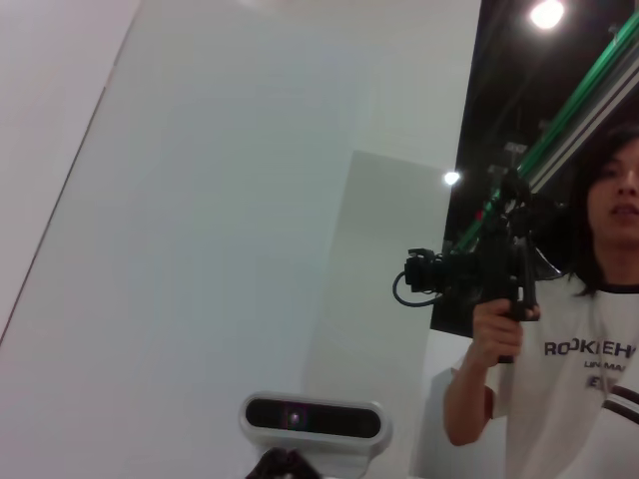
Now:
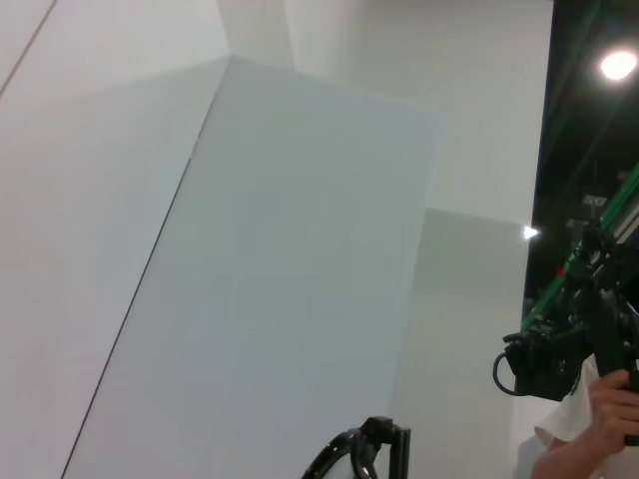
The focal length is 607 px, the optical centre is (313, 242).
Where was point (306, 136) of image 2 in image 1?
[231, 69]
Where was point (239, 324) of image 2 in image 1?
[156, 264]
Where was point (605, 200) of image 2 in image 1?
[526, 147]
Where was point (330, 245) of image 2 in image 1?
[254, 186]
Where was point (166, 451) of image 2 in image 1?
[78, 391]
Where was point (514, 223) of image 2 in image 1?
[437, 167]
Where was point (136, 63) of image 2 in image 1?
out of view
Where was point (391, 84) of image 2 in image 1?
[325, 18]
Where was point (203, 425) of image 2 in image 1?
[117, 365]
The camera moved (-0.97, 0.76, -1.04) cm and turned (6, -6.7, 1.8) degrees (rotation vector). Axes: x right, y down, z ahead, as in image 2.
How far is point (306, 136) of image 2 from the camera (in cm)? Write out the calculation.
Same point in image 1: (231, 69)
Lens distortion: small
Without the rotation = (231, 69) rotated by (-6, 6.7, -1.8) degrees = (299, 139)
Disparity in x = 299 - 306 = -7 px, too small to triangulate
Estimated depth ≈ 106.4 cm
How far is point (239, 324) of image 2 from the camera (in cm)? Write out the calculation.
Same point in image 1: (156, 264)
Lens distortion: small
Without the rotation = (156, 264) rotated by (-6, 6.7, -1.8) degrees = (230, 331)
Disparity in x = 230 - 239 = -9 px, too small to triangulate
Estimated depth ≈ 89.9 cm
